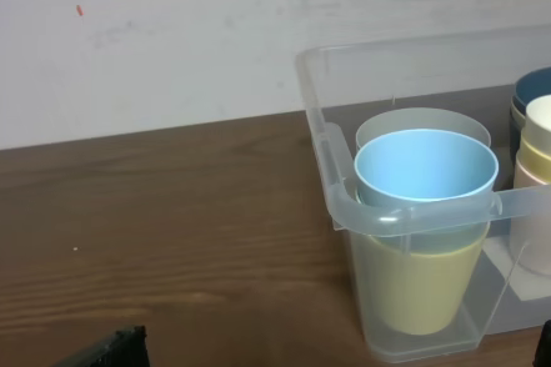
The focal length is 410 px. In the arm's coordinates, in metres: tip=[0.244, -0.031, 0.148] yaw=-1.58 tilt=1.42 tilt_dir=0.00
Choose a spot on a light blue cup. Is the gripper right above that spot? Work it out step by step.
Light blue cup: at (425, 176)
Going straight down, the gripper lands: below the image
Error right in the image ≈ 0.056 m
Error up in the image ≈ 0.163 m
Image right, in the arm's axes = (cos(yaw), sin(yaw)) = (cos(-1.58), sin(-1.58)) = (-0.009, -1.000)
Image up, in the arm's axes = (-sin(yaw), cos(yaw)) = (1.000, -0.009)
Move = error right * image right + error up * image up = 0.056 * (-0.009, -1.000) + 0.163 * (1.000, -0.009) = (0.162, -0.057) m
New position = tip + move = (0.244, -0.031) + (0.162, -0.057) = (0.406, -0.088) m
Distance to move = sqrt(0.162^2 + (-0.057)^2) = 0.172 m
Lined up (within 0.02 m)? 0.172 >= 0.02, so no
